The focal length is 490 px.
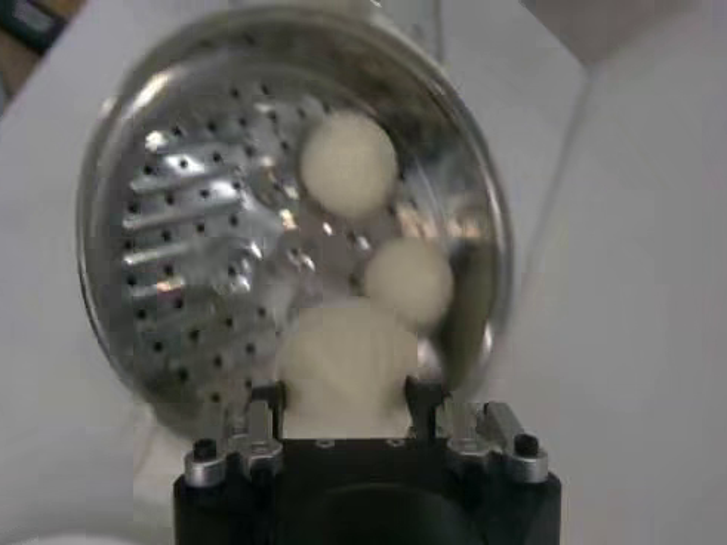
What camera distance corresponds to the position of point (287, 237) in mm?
369

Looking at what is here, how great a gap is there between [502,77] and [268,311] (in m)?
0.535

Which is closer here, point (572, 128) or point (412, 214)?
point (412, 214)

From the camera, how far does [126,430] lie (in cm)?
42.6

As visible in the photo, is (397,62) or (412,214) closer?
(397,62)

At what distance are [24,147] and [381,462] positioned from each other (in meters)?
0.437

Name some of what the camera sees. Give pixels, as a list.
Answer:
- held baozi (348,362)

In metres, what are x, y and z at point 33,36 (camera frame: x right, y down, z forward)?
(-0.717, -0.513, 1.005)

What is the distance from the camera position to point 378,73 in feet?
1.231

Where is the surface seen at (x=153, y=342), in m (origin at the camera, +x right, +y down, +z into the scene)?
(-0.139, 0.046, 0.311)

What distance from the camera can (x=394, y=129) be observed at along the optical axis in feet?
1.366

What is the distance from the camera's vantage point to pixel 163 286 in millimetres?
318

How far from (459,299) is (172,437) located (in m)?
0.235

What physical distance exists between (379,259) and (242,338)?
0.387 feet

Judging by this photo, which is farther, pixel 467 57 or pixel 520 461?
pixel 467 57

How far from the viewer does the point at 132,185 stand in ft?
1.027

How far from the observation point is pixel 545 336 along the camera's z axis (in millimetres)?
623

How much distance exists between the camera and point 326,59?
0.371 meters
